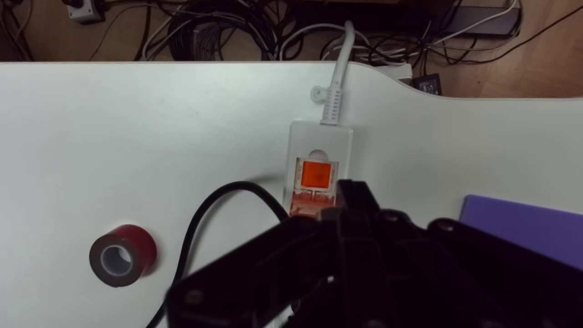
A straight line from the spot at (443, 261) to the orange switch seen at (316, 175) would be 16.7 cm long.
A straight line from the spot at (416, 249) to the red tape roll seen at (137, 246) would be 27.2 cm long.
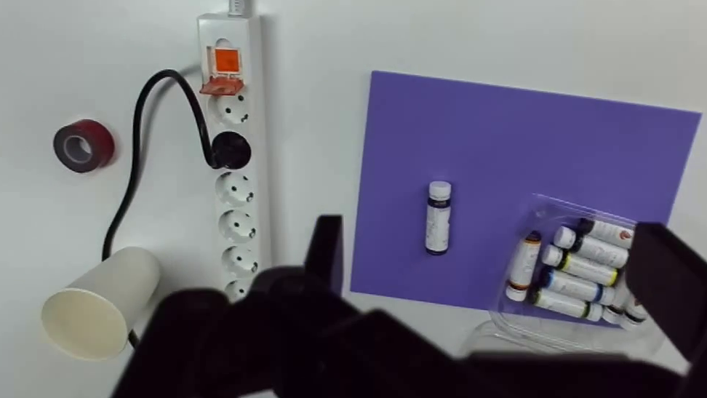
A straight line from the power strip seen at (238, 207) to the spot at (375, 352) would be 48.9 cm long.
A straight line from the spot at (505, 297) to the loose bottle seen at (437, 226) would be 12.8 cm long.
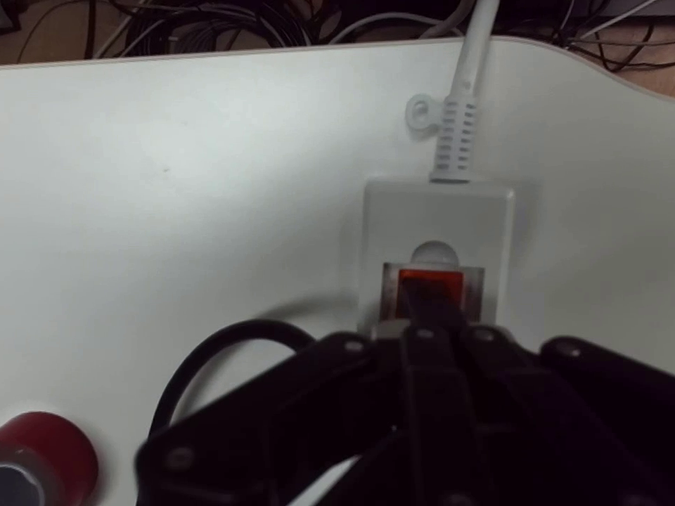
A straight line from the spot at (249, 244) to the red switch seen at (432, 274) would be 8.0 cm long.
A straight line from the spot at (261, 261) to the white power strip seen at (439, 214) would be 8.1 cm long.
